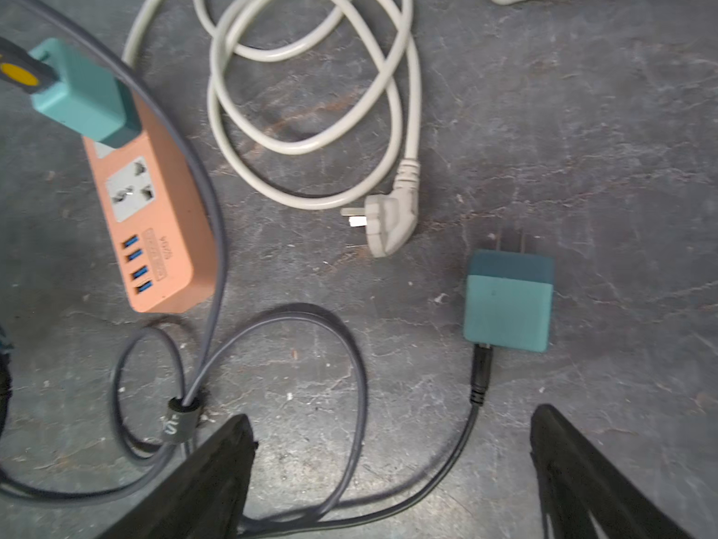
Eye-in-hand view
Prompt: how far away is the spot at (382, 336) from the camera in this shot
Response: ~19.6 cm

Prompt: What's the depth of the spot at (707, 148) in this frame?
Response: ~15.7 cm

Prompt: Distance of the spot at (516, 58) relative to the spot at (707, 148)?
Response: ~11.9 cm

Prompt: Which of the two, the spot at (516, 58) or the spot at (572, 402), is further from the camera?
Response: the spot at (516, 58)

